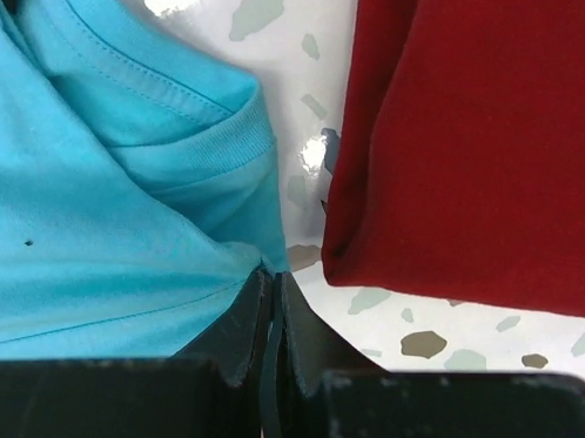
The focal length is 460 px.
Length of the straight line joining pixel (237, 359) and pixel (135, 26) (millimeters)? Straight line: 109 millimeters.
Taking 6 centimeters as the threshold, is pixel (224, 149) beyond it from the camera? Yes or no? yes
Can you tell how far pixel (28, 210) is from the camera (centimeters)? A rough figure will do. 15 centimeters from the camera.
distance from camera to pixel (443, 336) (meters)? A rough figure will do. Roughly 0.21 meters from the viewpoint.
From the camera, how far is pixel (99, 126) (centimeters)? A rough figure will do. Its depth is about 15 centimeters.
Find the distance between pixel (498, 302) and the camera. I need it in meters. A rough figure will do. 0.16 meters.
